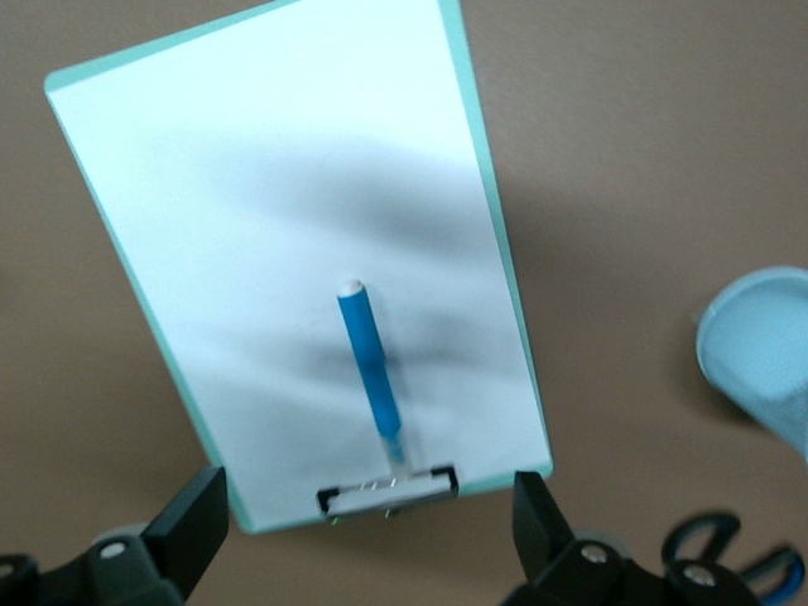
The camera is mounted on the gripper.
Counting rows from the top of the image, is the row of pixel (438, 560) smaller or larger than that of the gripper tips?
larger
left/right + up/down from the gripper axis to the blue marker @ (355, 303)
1.7 centimeters to the left, 4.7 centimeters up
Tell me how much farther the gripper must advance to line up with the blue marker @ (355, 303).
approximately 12.0 centimeters
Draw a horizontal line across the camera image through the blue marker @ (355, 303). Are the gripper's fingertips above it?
no
